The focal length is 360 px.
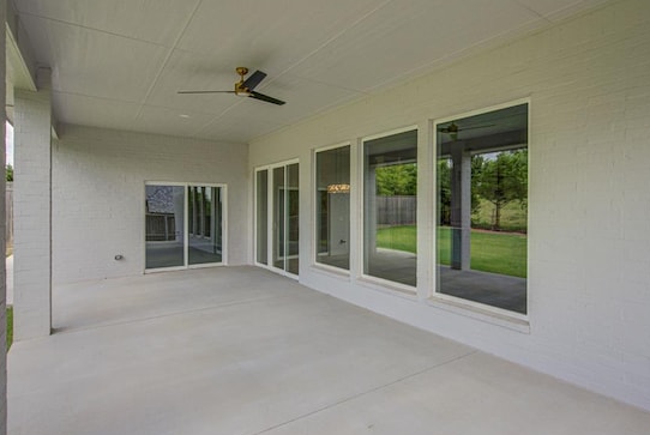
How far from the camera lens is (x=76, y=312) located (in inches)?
200

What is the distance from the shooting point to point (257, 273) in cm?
773

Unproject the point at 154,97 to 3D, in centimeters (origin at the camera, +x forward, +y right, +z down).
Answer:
(523, -248, -175)

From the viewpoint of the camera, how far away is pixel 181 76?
436cm

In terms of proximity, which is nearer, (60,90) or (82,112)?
(60,90)

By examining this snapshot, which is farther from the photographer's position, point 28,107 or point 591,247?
point 28,107

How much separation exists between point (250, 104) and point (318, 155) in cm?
150

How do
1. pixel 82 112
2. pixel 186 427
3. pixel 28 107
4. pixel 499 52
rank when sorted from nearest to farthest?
pixel 186 427, pixel 499 52, pixel 28 107, pixel 82 112

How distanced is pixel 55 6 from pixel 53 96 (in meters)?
2.91

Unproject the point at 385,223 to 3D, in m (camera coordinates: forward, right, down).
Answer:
(5.24, 0.90, 0.08)

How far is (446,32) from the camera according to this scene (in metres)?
3.19

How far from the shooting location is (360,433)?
92.2 inches

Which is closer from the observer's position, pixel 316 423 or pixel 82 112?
pixel 316 423

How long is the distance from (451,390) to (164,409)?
2.18m

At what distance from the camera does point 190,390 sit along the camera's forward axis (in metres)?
2.91

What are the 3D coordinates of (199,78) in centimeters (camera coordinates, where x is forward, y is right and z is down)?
(442, -154, -173)

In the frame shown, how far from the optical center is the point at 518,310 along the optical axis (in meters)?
3.55

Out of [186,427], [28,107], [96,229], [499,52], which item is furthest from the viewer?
[96,229]

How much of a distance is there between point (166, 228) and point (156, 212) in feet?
1.32

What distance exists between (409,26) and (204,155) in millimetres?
6336

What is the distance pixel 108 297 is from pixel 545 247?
615 centimetres

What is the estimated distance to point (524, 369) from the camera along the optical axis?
127 inches

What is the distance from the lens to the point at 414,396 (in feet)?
9.13
